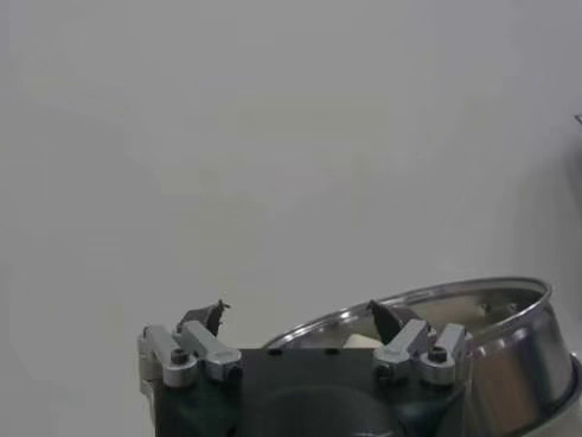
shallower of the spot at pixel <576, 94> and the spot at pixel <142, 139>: the spot at pixel <142, 139>
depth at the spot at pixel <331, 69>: 82.4 cm
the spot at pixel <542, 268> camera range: 92.5 cm
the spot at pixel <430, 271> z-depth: 83.8 cm
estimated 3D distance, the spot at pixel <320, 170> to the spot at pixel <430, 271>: 31.9 cm
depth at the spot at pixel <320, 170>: 78.8 cm
